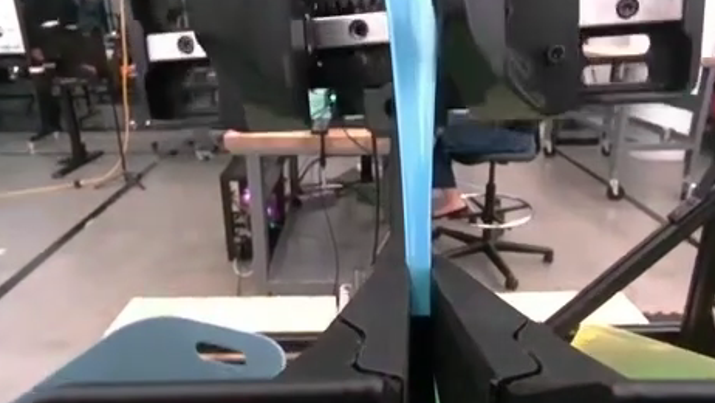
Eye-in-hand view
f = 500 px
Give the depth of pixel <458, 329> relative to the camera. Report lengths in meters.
about 0.07 metres

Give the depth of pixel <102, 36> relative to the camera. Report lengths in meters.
about 3.35 metres

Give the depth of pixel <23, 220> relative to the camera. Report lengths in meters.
about 3.11 metres

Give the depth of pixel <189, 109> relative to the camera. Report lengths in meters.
about 0.19 metres

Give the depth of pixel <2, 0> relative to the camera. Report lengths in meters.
about 4.10 metres

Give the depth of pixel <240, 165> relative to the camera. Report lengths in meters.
about 2.62 metres

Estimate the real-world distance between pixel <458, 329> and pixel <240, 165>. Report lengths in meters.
about 2.63 metres

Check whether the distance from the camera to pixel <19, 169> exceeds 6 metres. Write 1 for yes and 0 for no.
0

